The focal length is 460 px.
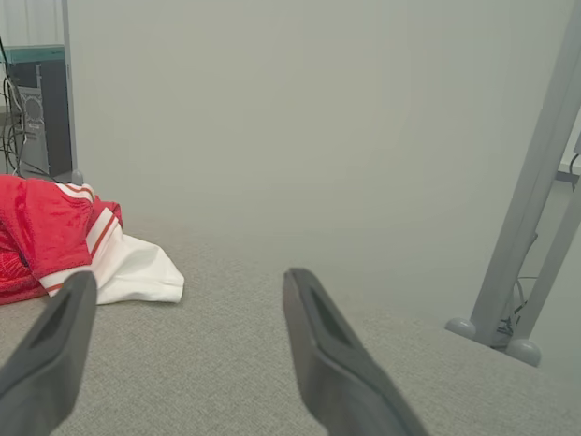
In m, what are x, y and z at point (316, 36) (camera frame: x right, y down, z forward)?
(0.034, -0.267, 0.720)

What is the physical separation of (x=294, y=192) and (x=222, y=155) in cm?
16.5

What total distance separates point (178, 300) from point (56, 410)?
312mm

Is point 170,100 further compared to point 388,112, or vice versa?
point 170,100

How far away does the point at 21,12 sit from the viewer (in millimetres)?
2275

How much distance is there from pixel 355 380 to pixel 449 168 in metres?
0.626

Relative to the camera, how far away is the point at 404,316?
1.464ft

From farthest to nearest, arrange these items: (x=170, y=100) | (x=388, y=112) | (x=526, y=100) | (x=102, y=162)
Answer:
(x=102, y=162) > (x=170, y=100) > (x=388, y=112) > (x=526, y=100)

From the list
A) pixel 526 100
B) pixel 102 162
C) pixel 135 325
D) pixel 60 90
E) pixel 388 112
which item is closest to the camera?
pixel 135 325

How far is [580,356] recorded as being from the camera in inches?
25.47

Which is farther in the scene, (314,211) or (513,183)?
(314,211)

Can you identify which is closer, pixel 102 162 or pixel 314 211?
pixel 314 211

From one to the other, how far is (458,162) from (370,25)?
0.715 feet

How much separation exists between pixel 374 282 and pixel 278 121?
301mm

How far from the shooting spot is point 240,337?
1.157 feet

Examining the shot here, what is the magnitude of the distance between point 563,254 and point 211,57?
60.3 centimetres

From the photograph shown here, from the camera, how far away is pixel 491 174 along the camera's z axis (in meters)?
0.643

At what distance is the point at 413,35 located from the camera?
2.137 ft

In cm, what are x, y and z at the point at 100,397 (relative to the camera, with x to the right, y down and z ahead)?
(-11.7, 11.3, 26.7)

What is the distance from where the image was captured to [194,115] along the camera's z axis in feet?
2.903

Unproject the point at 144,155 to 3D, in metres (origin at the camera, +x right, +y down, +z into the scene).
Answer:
(-0.322, -0.140, 0.992)

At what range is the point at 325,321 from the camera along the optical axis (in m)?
0.091

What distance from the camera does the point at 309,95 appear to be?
748mm
